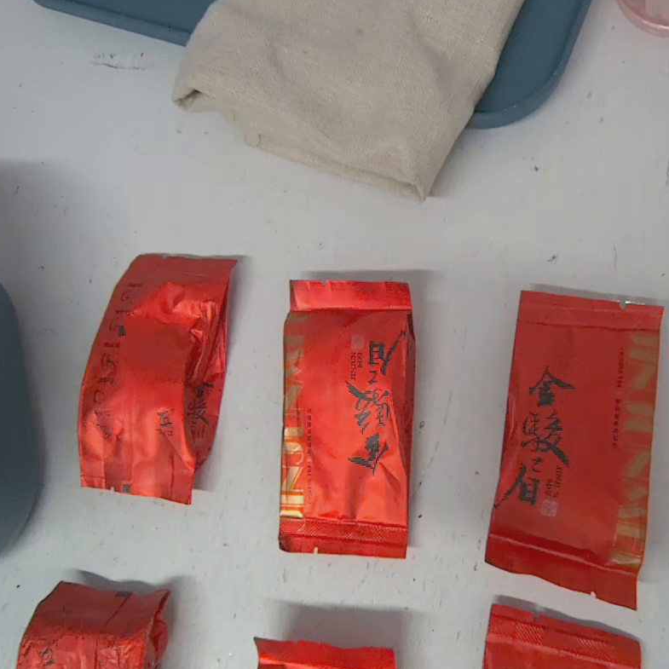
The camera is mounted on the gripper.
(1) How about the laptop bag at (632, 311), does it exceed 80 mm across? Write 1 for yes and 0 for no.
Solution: not visible
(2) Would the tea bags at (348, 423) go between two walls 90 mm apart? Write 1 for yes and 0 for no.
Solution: 1
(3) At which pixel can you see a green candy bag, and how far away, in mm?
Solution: no green candy bag in this image
